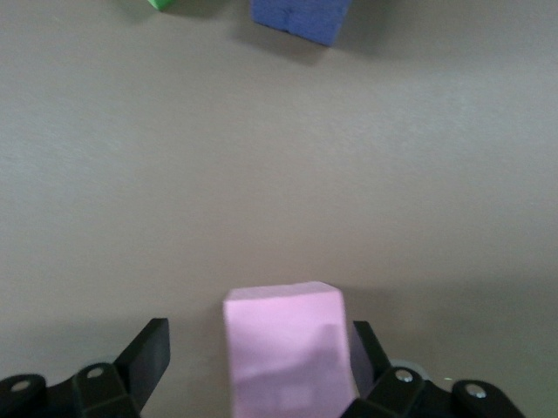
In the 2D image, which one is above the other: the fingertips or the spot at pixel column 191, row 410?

The fingertips.

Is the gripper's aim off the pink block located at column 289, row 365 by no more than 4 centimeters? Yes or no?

Yes.

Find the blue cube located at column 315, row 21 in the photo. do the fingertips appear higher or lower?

Lower.

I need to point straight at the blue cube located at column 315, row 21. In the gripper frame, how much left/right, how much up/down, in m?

Right: 0.031 meters / up: 0.177 meters.

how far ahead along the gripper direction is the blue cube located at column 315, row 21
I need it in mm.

~61 millimeters.

